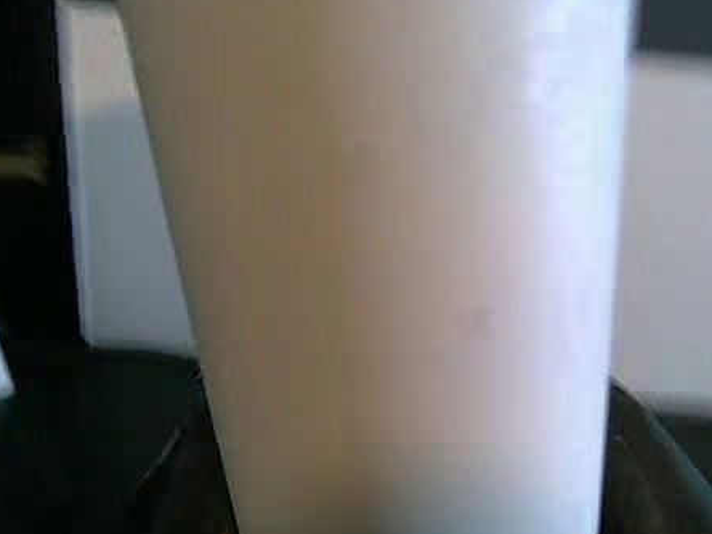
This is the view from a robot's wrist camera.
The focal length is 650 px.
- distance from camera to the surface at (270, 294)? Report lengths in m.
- 0.054 meters
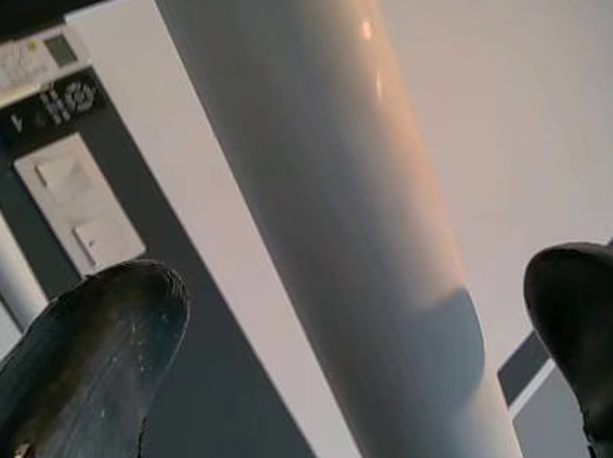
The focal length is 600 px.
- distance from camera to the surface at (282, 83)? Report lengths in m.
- 0.079 meters
